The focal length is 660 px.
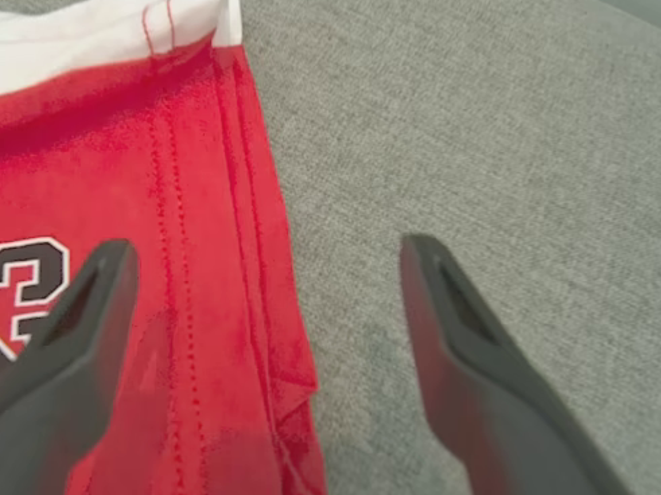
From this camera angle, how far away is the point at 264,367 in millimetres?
147

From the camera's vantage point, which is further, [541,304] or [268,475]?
[541,304]

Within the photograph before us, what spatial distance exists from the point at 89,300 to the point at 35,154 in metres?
0.088

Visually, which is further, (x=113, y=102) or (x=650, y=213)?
(x=650, y=213)

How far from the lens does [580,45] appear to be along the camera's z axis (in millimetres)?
225

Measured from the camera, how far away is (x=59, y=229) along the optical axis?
152 millimetres

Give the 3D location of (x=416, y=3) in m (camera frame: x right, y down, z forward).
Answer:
(0.028, -0.080, 0.217)

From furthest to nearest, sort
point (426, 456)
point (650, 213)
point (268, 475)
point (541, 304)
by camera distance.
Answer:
point (650, 213), point (541, 304), point (426, 456), point (268, 475)

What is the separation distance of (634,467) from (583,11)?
14.7cm

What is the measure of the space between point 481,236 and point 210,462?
0.306 ft

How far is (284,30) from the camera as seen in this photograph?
0.653 feet

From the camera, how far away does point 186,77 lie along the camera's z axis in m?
0.174

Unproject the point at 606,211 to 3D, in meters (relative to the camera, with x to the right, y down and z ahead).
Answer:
(0.078, -0.010, 0.198)

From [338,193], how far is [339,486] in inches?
2.87

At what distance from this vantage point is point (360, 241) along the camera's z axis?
176 mm

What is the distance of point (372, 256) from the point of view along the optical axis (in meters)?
0.175

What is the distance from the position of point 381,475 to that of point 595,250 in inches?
3.43

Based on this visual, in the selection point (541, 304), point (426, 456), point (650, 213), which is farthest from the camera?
point (650, 213)

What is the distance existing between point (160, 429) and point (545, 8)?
18.4cm

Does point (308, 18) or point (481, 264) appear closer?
point (481, 264)

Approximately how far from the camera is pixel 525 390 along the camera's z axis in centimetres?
7.9

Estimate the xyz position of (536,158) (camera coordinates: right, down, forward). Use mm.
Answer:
(59, -26, 201)

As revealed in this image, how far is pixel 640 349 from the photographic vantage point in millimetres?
183
